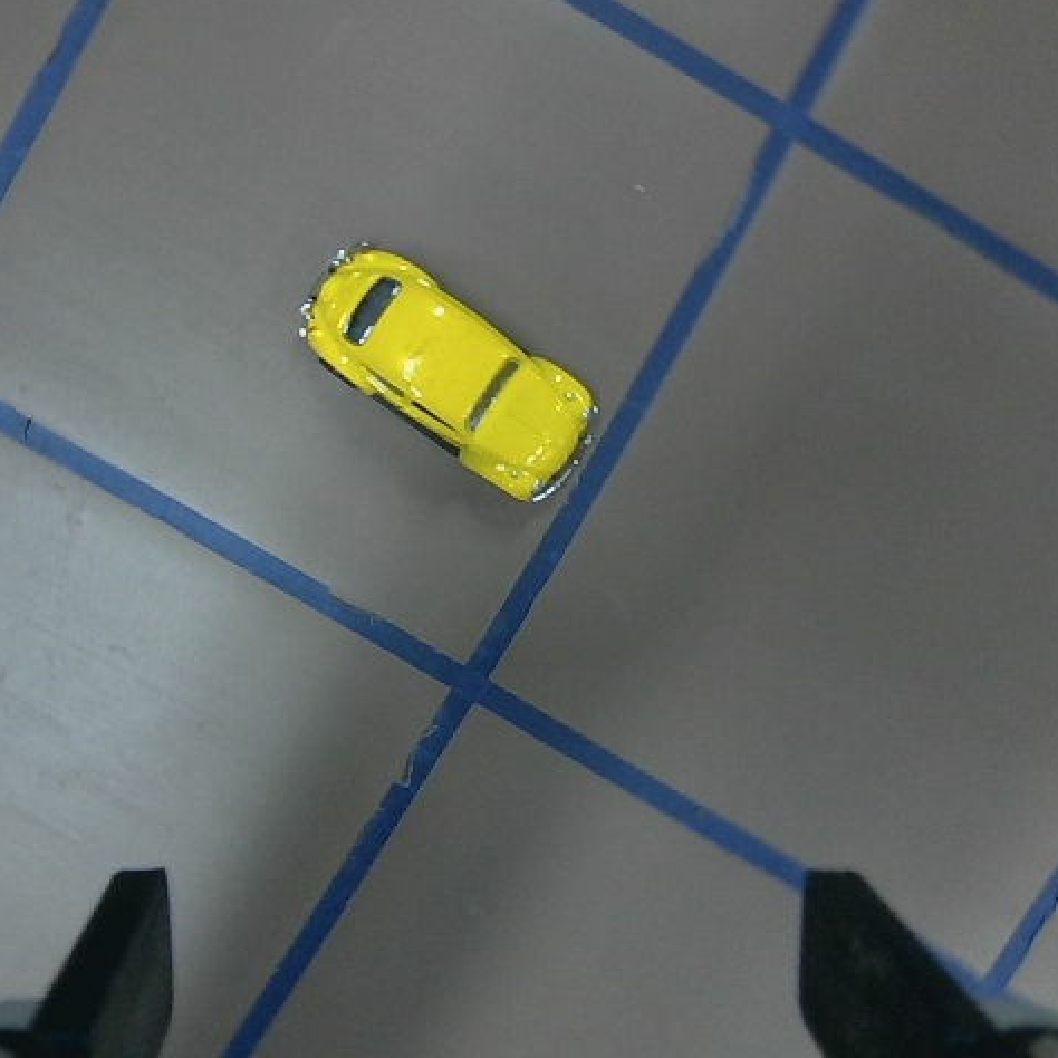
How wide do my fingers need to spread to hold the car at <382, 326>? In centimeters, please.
4.4
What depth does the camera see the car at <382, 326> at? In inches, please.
13.8
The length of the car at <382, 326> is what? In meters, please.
0.116
